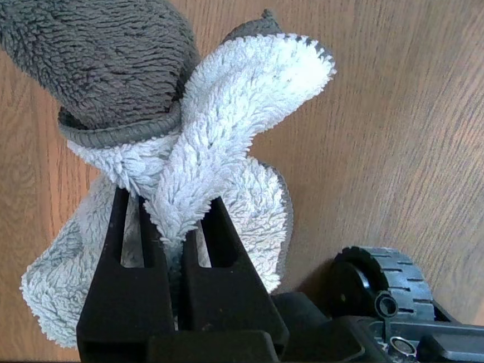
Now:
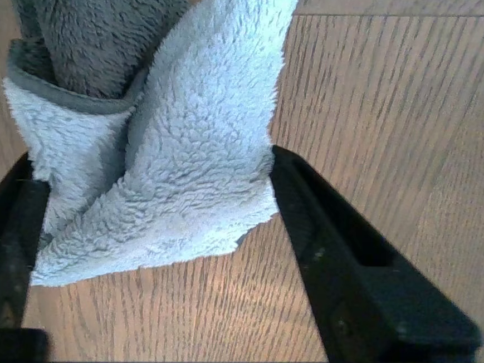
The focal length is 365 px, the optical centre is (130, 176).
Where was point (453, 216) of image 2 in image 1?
[255, 10]
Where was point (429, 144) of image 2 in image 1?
out of view
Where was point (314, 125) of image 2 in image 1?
out of view
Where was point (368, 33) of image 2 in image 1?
out of view
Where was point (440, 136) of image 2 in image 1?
out of view
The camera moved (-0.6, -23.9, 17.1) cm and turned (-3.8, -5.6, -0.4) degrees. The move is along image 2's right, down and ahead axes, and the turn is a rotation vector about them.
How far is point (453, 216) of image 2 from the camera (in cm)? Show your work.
Same point in image 1: (255, 10)
Lens distortion: small
Corrected for the turn = (255, 10) rotated by (3.8, 5.6, 0.4) degrees = (303, -27)
Disparity in y = -27 - 216 = -243 px
Pixels from centre = -27 - 176 = -203 px
Depth = (focal length * move down - pixels from centre * move ahead) / disparity = (365 * (-23.9) - (-203) * 17.1) / (-243) = (-8723.5 - (-3471.3)) / (-243) = -5252.2 / (-243) = 21.6 cm
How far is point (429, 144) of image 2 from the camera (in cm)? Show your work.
Same point in image 1: out of view, so can't triangulate
Depth ≈ 19.2 cm
